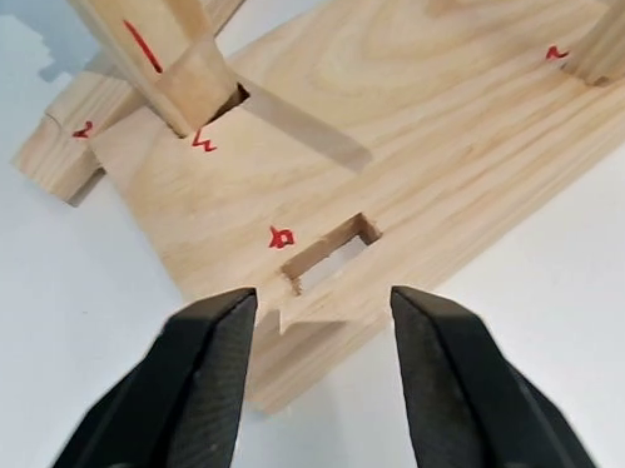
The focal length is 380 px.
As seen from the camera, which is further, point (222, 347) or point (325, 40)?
point (325, 40)

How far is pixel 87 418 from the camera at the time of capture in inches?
2.31

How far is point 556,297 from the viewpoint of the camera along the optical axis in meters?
0.135

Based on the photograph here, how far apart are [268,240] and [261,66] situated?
0.299 feet

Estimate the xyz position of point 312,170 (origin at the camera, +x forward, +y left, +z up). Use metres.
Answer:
(0.152, 0.000, 0.024)

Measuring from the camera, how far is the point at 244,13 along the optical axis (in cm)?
24.4

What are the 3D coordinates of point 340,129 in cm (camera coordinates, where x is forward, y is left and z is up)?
(16.0, -1.1, 4.2)

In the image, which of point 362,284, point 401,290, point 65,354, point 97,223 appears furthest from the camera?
point 97,223

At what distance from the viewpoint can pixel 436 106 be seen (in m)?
0.158

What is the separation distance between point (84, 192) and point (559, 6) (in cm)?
23.5

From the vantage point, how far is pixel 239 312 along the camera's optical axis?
86 mm

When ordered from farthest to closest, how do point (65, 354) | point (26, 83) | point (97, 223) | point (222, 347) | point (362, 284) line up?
point (26, 83), point (97, 223), point (65, 354), point (362, 284), point (222, 347)

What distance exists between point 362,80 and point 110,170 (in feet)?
0.377

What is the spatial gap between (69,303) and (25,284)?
2.6 centimetres

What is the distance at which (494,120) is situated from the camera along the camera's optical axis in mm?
151

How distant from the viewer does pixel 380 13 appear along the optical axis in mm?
191

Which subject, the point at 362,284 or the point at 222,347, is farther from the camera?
the point at 362,284

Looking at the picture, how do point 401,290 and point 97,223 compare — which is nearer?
point 401,290

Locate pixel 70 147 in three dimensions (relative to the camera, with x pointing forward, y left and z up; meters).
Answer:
(0.177, 0.107, 0.038)

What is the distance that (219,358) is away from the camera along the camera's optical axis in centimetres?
7.2

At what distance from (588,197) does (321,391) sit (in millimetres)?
131

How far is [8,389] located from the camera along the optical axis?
149 mm

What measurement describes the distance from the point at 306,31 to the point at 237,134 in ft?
0.215
